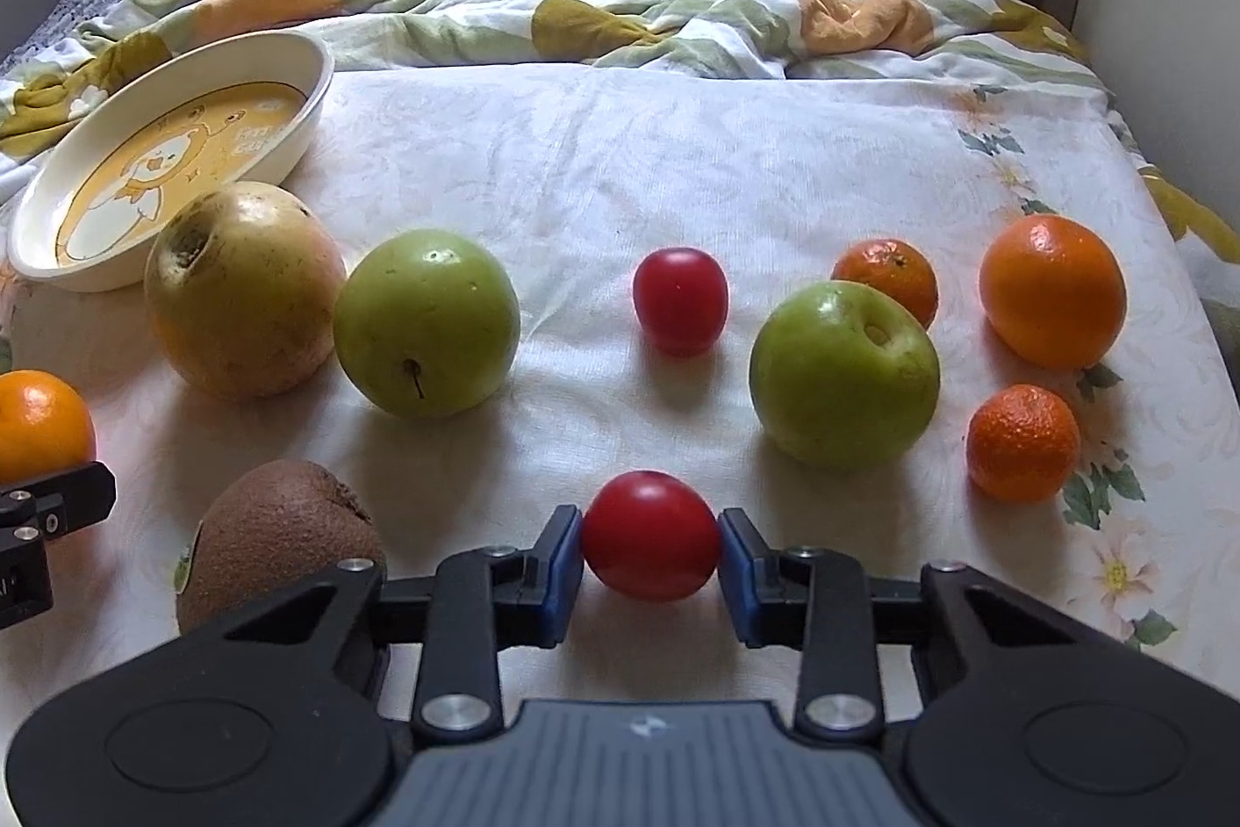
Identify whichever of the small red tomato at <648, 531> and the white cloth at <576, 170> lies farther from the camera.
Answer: white cloth
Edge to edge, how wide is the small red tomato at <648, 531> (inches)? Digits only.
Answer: 1.1
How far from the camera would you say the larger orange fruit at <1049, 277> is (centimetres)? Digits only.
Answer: 18.2
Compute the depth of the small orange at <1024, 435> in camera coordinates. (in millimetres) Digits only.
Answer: 157
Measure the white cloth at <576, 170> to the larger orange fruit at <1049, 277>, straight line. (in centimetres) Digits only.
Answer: 18.1
